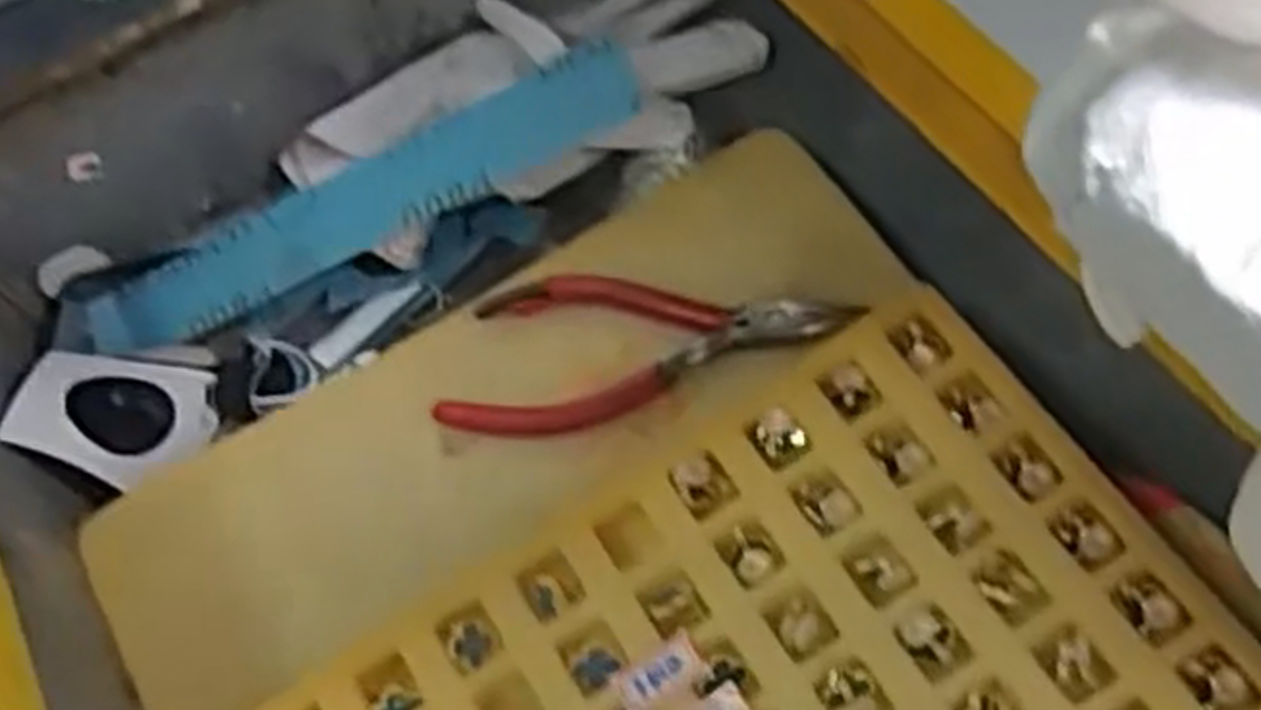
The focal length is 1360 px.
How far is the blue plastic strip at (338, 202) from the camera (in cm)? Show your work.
Edge pixels: (86, 346), (632, 69)
True span parallel to the image plane ~ 20.6 cm
Span in the image = sqrt((632 - 86)**2 + (346 - 69)**2) = 612 px
Distance from the camera = focal length * true span / span in the image = 1360 * 20.6 / 612 = 45.8 cm
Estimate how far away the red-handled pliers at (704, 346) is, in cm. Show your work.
Edge pixels: (473, 311), (869, 311)
True span parallel to the image plane ~ 12.3 cm
Span in the image = 869 - 473 = 396 px
Distance from the camera = focal length * true span / span in the image = 1360 * 12.3 / 396 = 42.2 cm
